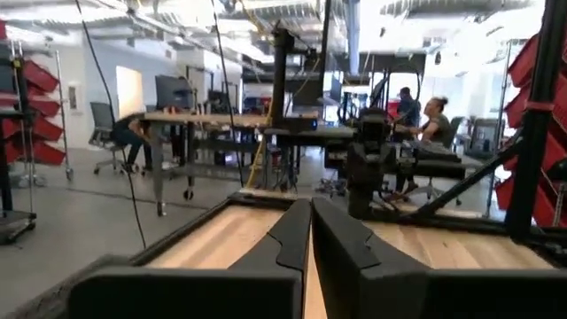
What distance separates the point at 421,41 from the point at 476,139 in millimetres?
1855

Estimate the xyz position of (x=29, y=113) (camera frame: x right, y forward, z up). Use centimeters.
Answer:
(-205.8, 227.9, 38.6)

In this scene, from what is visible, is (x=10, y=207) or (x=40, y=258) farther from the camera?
(x=10, y=207)

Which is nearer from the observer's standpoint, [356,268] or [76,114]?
[356,268]

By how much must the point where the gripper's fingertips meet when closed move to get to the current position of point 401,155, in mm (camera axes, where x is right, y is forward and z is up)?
(231, 486, 32)

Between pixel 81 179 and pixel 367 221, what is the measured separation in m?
4.513

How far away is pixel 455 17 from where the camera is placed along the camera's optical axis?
4.382 m

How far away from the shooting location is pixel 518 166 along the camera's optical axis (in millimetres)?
655

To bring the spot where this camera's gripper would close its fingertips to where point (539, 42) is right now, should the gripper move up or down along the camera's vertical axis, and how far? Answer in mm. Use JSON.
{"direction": "up", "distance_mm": 272}

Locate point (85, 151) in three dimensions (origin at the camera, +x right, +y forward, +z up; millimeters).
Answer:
(-3544, 5029, 177)

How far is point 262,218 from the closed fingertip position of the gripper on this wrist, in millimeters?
651

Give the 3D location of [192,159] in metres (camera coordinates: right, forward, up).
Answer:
(-1.165, 3.589, 0.025)

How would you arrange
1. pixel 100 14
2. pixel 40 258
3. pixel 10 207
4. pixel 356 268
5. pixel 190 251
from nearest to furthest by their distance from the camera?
pixel 356 268, pixel 190 251, pixel 40 258, pixel 10 207, pixel 100 14

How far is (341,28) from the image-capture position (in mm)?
4441

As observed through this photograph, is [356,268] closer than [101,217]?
Yes

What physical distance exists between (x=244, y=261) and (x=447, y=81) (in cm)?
565.1

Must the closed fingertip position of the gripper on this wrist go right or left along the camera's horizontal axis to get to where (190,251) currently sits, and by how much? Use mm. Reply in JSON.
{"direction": "left", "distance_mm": 196}

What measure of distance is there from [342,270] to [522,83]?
294.7 cm

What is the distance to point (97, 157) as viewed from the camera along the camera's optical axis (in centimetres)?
498.0

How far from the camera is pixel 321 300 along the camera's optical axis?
0.424 m

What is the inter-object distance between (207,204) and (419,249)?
9.633ft

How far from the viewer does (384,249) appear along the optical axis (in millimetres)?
66

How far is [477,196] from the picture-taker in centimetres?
373.0

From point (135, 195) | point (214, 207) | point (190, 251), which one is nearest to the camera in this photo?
point (190, 251)

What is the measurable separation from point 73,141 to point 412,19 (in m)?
5.920

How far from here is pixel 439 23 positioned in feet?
15.092

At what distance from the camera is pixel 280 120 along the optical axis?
1132mm
